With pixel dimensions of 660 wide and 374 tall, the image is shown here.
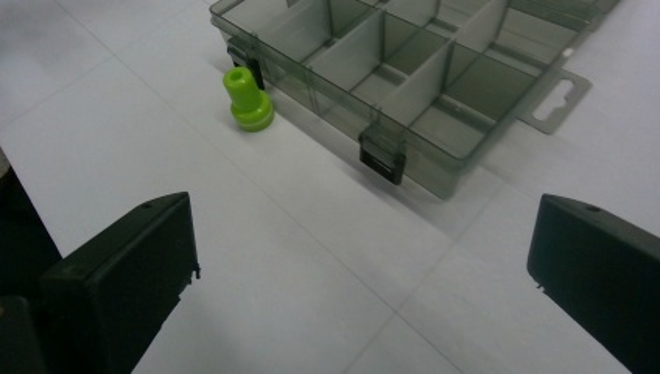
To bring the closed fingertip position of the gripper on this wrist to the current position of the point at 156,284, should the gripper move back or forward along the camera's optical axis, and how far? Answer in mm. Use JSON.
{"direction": "back", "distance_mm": 42}

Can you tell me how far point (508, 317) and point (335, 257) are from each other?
0.084 metres

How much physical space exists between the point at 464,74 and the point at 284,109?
0.115m

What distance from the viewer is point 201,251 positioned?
7.38 inches

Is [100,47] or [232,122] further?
[100,47]

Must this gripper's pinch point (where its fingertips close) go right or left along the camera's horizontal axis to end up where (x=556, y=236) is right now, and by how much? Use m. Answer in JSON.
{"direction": "right", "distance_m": 0.046}

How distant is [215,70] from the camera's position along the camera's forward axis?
0.850 feet

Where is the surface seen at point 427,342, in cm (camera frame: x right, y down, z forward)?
(4.4, 7.0, 15.1)

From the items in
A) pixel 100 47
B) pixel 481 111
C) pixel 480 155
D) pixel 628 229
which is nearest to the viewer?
pixel 628 229

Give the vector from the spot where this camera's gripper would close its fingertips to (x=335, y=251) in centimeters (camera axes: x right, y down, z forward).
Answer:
(-0.6, 2.8, 6.5)

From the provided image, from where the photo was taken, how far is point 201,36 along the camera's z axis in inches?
11.15

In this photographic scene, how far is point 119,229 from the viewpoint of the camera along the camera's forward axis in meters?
0.069

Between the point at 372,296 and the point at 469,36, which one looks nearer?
the point at 372,296

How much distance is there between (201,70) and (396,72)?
5.84 inches

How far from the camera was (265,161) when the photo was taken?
0.212 meters

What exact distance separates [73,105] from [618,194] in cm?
36.6

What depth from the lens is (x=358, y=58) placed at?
0.211m

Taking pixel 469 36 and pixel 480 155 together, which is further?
pixel 469 36

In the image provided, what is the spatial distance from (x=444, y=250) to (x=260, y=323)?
0.098 metres

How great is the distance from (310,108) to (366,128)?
0.199 feet

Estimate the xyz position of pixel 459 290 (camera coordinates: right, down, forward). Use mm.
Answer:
(62, 49, 160)

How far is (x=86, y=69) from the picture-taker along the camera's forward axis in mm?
282

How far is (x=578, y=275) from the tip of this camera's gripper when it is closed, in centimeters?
6.1

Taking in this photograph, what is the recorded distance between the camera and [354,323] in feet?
0.522

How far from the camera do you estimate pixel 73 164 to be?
232 millimetres

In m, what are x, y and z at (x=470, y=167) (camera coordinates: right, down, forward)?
(0.063, -0.008, 0.150)

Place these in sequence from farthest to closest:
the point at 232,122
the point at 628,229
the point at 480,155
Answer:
the point at 232,122, the point at 480,155, the point at 628,229
